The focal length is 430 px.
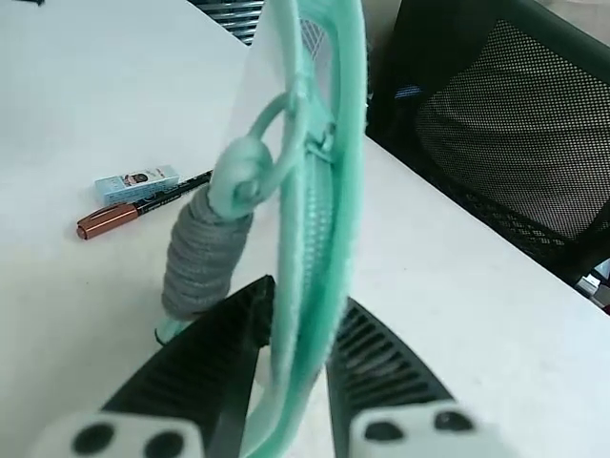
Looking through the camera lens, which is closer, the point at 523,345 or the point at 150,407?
the point at 150,407

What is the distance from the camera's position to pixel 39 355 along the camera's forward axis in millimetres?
221

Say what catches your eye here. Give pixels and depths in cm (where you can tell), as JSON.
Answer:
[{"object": "pen", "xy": [143, 208], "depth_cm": 29.1}, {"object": "box", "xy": [137, 183], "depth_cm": 29.4}, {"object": "black mesh chair", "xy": [495, 143]}]

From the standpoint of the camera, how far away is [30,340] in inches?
8.80

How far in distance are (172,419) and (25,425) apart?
176 millimetres

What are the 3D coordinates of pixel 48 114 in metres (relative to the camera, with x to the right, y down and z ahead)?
(-0.196, -0.084, 0.316)

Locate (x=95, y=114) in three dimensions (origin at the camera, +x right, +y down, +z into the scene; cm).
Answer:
(-16.8, -8.8, 33.2)

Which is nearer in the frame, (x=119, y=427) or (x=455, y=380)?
(x=119, y=427)

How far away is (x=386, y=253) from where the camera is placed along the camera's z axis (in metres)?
0.344

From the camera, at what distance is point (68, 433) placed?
2.74 inches

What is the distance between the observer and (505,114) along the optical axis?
625 millimetres

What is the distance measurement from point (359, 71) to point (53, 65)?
34.4 centimetres

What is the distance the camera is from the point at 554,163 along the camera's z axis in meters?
0.617

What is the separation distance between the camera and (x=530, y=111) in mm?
601

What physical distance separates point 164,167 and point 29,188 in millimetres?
84

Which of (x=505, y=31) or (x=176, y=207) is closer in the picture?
(x=176, y=207)

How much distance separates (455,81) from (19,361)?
25.04 inches

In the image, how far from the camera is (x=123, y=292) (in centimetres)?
25.4
